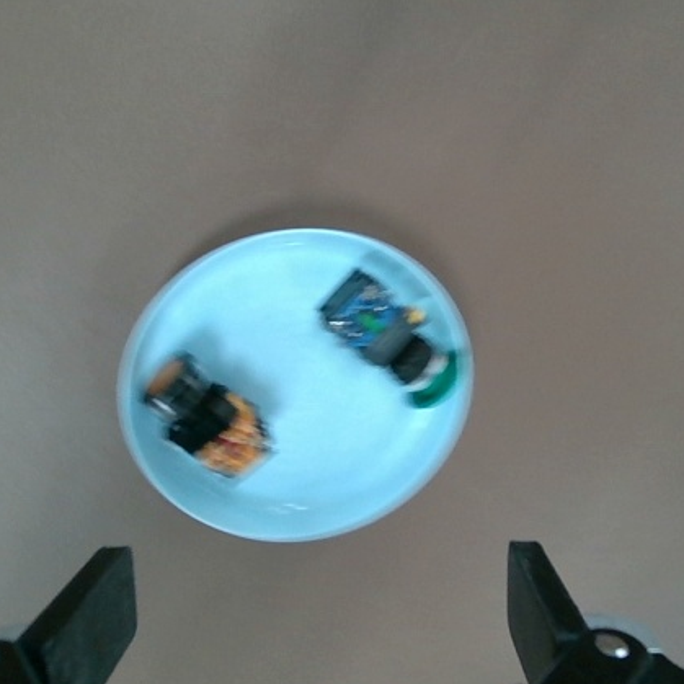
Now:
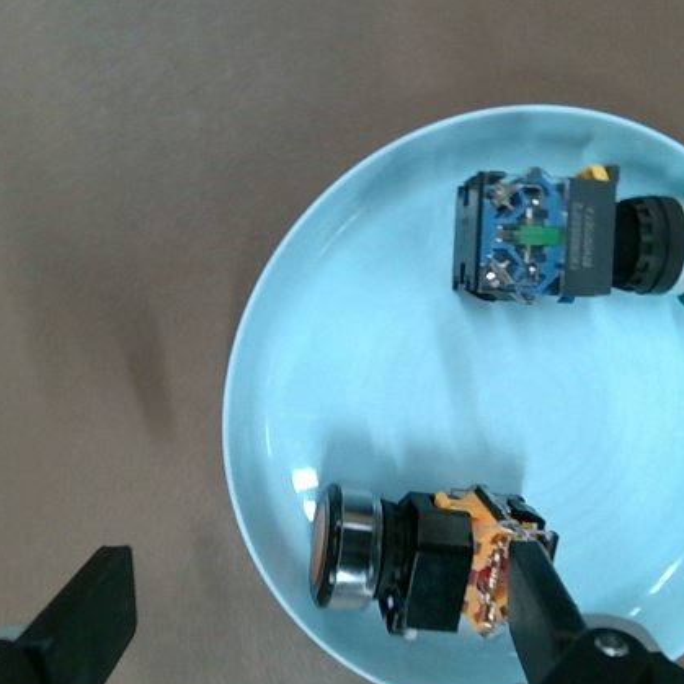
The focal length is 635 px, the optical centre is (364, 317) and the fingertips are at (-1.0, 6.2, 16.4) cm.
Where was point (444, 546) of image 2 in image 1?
[217, 416]
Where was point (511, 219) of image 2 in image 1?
[365, 307]
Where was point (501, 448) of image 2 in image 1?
[279, 395]
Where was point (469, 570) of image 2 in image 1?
[217, 435]
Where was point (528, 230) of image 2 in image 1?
[368, 317]
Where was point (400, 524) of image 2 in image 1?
[205, 394]
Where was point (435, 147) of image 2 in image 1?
[359, 244]
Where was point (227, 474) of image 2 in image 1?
[145, 316]
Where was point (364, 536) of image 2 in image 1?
[186, 387]
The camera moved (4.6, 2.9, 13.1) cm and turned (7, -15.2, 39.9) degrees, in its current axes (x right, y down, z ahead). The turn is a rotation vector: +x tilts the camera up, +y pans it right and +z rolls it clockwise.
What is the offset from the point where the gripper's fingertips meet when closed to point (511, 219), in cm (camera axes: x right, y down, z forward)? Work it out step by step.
Same point in image 1: (365, 307)
Lens distortion: small
With the camera's turn undone = (365, 307) rotated by (-7, 15.2, -39.9) degrees = (544, 323)
Shift in y = 323 − 219 = 104 px
Pixels from centre = 323 − 317 = 6 px
Depth = (focal length × move down − pixels from centre × move ahead) ÷ shift = (635 × 2.9 − 6 × 13.1) ÷ 104 = (1841.5 − 78.6) ÷ 104 = 1762.9 ÷ 104 = 17.0 cm
Right of the camera = (x − centre x) × depth ÷ focal length = (511 − 364) × 17.0 ÷ 635 = 3.9 cm
Down from the camera = (y − centre y) × depth ÷ focal length = (219 − 317) × 17.0 ÷ 635 = -2.6 cm
From the fingertips = (right, down, depth) − fingertips = (3.9, -2.6, 17.0) − (-1.0, 6.2, 16.4) = (4.9, -8.8, 0.6) cm
If I closed now, would that point be between the fingertips? no
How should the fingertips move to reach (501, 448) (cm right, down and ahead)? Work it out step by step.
Same point in image 1: (279, 395)
Lens distortion: small
With the camera's turn undone = (279, 395) rotated by (-7, 15.2, -39.9) degrees = (535, 451)
Shift in x = 535 − 501 = 34 px
Pixels from centre = 535 − 364 = 171 px
Depth = (focal length × move right − pixels from centre × move ahead) ÷ shift = (635 × 4.6 − 171 × 13.1) ÷ 34 = (2921 − 2240.1) ÷ 34 = 680.9 ÷ 34 = 20.0 cm
Right of the camera = (x − centre x) × depth ÷ focal length = (501 − 364) × 20.0 ÷ 635 = 4.3 cm
Down from the camera = (y − centre y) × depth ÷ focal length = (448 − 317) × 20.0 ÷ 635 = 4.1 cm
From the fingertips = (right, down, depth) − fingertips = (4.3, 4.1, 20.0) − (-1.0, 6.2, 16.4) = (5.3, -2.1, 3.6) cm
If I closed now, would that point be between the fingertips? no
